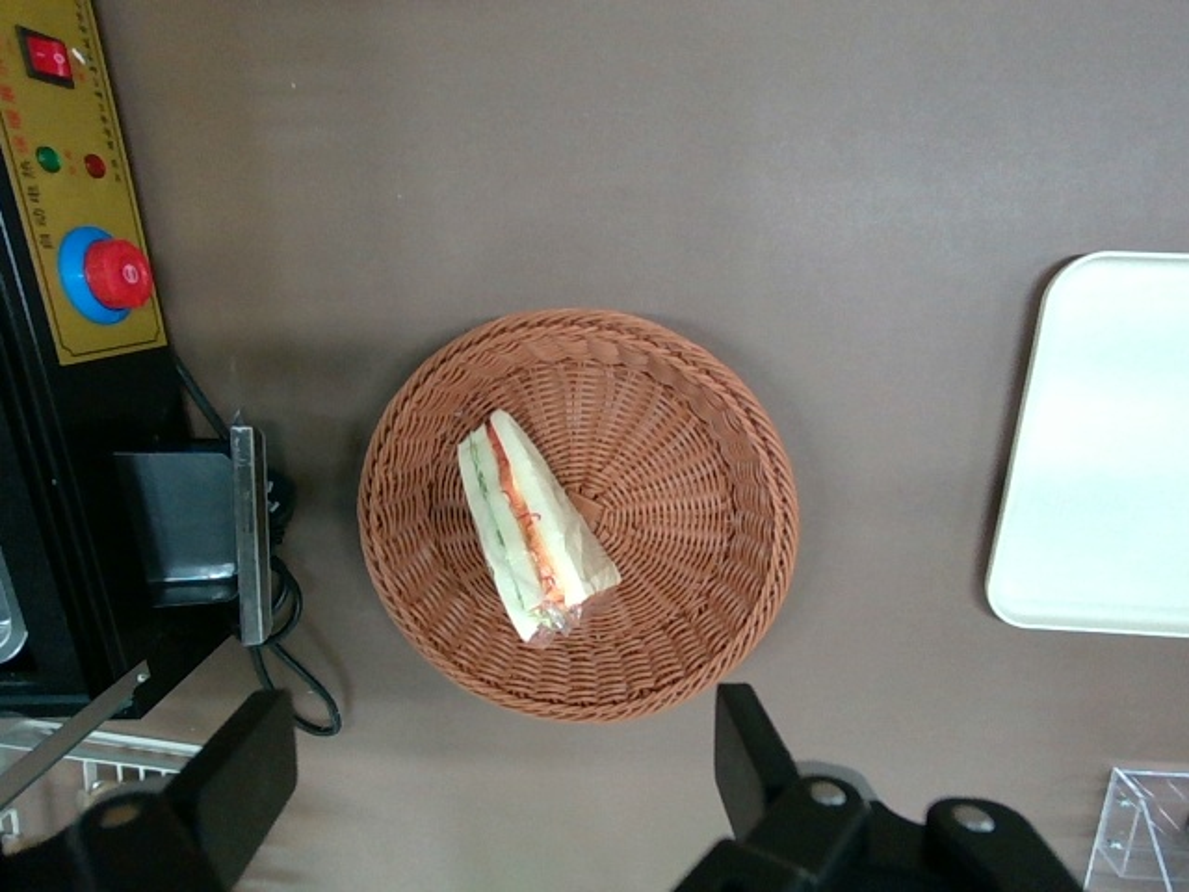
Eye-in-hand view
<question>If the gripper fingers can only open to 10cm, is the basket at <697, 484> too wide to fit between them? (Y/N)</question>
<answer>Y</answer>
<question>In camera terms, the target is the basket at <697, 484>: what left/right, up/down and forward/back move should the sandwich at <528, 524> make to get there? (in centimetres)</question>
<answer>11.2cm right, 2.2cm up, 6.5cm forward</answer>
